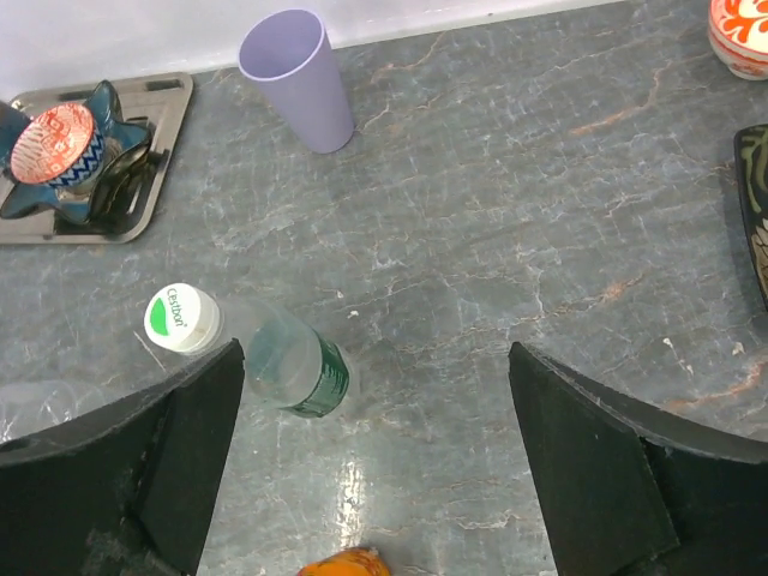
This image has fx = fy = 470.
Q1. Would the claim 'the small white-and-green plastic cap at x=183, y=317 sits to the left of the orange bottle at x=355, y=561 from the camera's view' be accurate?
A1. Yes

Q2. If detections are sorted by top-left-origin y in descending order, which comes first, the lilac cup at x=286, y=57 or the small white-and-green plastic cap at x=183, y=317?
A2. The small white-and-green plastic cap

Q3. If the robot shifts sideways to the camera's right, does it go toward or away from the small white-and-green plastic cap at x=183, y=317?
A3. Away from

